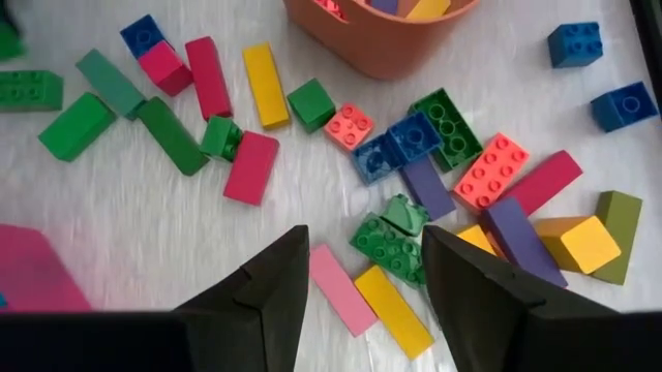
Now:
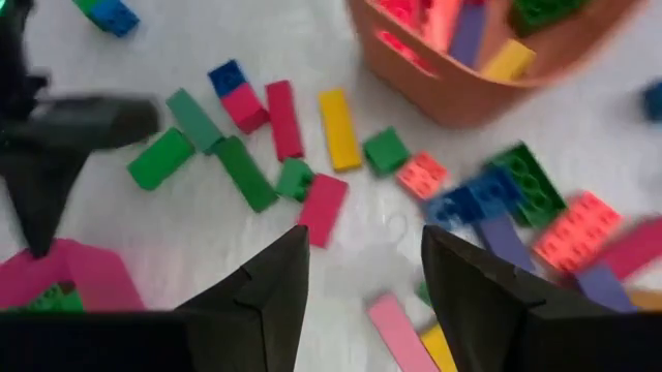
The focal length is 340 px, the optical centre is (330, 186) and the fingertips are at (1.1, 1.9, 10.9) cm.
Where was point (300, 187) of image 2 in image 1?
[228, 145]
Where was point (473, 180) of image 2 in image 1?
[396, 128]
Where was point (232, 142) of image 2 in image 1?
[154, 104]
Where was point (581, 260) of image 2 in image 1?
[495, 197]
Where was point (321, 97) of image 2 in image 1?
[245, 53]
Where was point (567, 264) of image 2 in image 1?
[483, 201]
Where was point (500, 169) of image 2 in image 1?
[419, 115]
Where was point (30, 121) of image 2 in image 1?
out of view
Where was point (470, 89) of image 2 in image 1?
[388, 35]
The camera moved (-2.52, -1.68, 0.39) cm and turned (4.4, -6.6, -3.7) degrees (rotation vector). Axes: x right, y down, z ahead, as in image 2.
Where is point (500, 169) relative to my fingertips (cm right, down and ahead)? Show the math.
In image 1: (419, 115)
Lens distortion: small
With the camera's turn undone = (419, 115) rotated by (-4.4, 6.6, 3.7) degrees = (465, 147)
Parallax in x = 465 - 500 = -35 px
Pixels from centre = 465 - 330 = 135 px
Depth = (focal length * move right - pixels from centre * move ahead) / parallax = (340 * (-2.52) - 135 * 0.39) / (-35) = (-856.8 - 52.65) / (-35) = -909.45 / (-35) = 26.0 cm
Right of the camera = (x - centre x) * depth / focal length = (500 - 330) * 26.0 / 340 = 13.0 cm
Down from the camera = (y - centre y) * depth / focal length = (169 - 186) * 26.0 / 340 = -1.3 cm
From the fingertips = (right, down, depth) - fingertips = (13.0, -1.3, 26.0) - (1.1, 1.9, 10.9) = (11.9, -3.2, 15.1) cm
If I closed now, would that point be between the fingertips? no
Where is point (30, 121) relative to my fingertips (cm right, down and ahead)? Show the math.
In image 1: out of view, so can't triangulate
Estimated depth ~ 16.6 cm
Right of the camera ~ -14.9 cm
Down from the camera ~ -3.2 cm
From the fingertips = (right, down, depth) - fingertips = (-14.9, -3.2, 16.6) - (1.1, 1.9, 10.9) = (-16.0, -5.1, 5.7) cm
If I closed now, would that point be between the fingertips? no
